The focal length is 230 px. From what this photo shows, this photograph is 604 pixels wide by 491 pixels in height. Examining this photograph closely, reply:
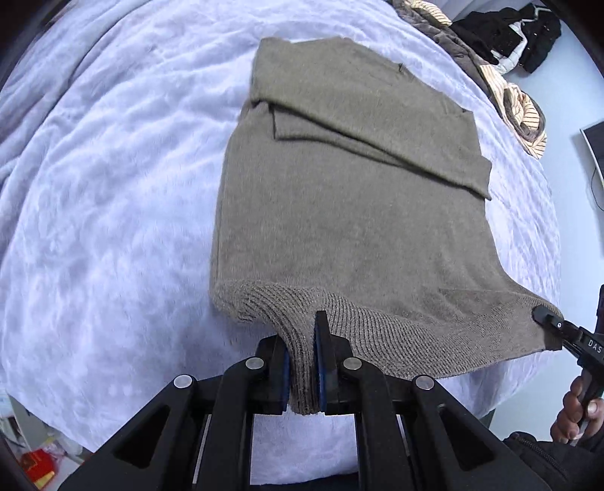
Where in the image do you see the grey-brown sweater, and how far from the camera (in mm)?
(339, 181), 266 mm

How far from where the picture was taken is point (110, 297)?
186 mm

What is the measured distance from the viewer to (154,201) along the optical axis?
21.9 cm

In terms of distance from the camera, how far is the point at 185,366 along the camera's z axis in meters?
0.198

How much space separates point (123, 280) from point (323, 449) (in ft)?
1.008

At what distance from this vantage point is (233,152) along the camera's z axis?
0.247 m

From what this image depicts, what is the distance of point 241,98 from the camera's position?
259mm

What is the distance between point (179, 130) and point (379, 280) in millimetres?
309

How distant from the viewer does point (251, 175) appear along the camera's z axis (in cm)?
24.6

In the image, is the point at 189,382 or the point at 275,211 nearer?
the point at 189,382

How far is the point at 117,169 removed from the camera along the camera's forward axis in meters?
0.200

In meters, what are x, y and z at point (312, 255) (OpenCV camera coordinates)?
(0.008, -0.002, 0.243)

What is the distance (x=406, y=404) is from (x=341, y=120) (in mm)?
308

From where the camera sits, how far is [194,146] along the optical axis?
0.241 m

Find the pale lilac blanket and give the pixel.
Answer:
[105,188]

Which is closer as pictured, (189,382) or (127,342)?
(189,382)

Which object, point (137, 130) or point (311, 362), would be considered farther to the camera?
point (137, 130)

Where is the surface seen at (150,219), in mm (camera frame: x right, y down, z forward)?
(-169, -42, 215)

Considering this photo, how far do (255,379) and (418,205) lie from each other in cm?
29.9
